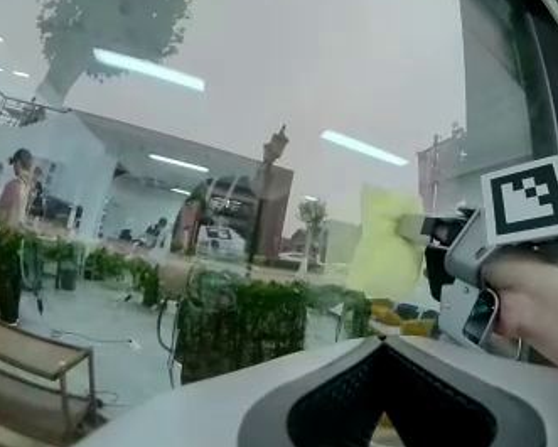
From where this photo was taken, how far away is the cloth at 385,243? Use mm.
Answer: about 253 millimeters
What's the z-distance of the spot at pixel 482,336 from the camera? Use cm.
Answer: about 13.7 centimeters
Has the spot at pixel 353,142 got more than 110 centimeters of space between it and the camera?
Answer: no
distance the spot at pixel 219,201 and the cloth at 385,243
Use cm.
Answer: about 35.7 centimeters
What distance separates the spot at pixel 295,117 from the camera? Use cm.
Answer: about 55.2 centimeters
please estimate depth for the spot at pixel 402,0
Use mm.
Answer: about 623 millimeters
